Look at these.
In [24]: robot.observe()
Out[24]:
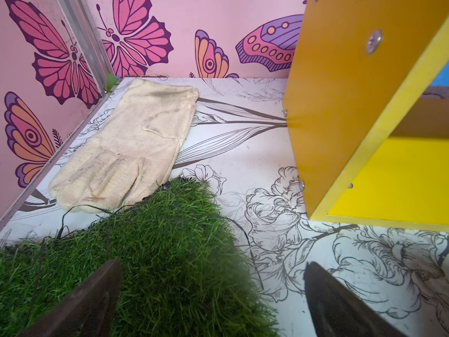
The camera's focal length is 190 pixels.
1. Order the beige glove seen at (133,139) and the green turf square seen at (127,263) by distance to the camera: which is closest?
The nearer one is the green turf square.
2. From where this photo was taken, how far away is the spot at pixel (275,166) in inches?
I'd estimate 9.4 inches.
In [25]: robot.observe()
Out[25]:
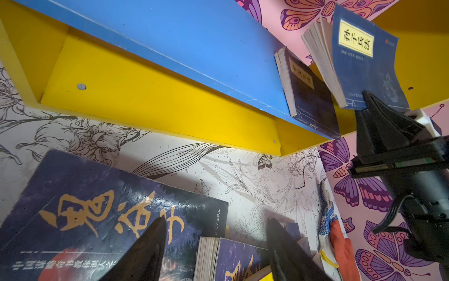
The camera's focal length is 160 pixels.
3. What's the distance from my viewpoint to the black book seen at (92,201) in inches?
Depth: 5.5 inches.
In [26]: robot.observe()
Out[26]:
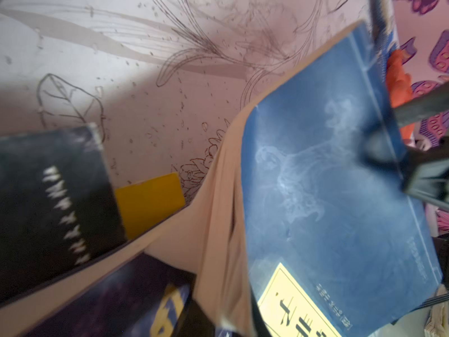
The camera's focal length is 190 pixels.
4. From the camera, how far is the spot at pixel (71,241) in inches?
Looks like 2.7 inches.
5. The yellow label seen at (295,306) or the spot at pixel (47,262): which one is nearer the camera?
That's the spot at pixel (47,262).
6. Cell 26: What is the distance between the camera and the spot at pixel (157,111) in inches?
I'd say 5.0 inches.
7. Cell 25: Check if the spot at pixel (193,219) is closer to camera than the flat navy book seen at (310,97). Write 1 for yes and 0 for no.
1
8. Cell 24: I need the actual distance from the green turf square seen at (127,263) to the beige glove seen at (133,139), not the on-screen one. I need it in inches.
Somewhere around 6.4 inches.
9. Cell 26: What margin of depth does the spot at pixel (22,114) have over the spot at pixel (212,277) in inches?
0.9 inches farther.
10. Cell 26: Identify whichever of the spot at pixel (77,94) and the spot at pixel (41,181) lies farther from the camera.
The spot at pixel (77,94) lies farther out.
